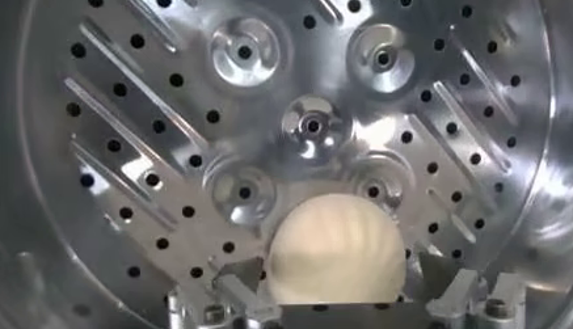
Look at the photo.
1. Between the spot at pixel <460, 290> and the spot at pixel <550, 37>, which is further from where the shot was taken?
Probably the spot at pixel <550, 37>.
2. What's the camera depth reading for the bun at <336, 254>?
The camera is 9.0 inches from the bun at <336, 254>.
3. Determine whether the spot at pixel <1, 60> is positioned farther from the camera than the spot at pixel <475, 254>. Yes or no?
No.
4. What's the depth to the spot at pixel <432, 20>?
It's about 8.7 inches away.
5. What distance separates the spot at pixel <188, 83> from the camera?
It's roughly 8.6 inches from the lens.
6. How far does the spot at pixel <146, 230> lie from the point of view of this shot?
Estimated at 9.1 inches.
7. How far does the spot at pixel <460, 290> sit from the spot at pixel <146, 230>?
Somewhere around 6.2 inches.
